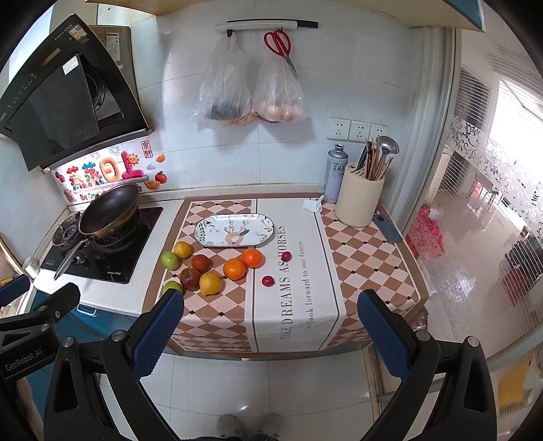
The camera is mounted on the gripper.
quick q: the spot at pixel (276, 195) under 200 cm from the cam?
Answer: Yes
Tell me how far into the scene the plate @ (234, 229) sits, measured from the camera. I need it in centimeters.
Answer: About 73.0 cm.
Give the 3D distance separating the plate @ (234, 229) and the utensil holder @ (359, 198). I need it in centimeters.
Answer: Best guess: 44.3 cm.
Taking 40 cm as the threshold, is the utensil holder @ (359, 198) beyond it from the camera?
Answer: Yes
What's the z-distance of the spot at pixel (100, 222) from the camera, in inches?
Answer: Estimated at 26.3 in.
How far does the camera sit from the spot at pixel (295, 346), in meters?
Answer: Approximately 0.626 m.
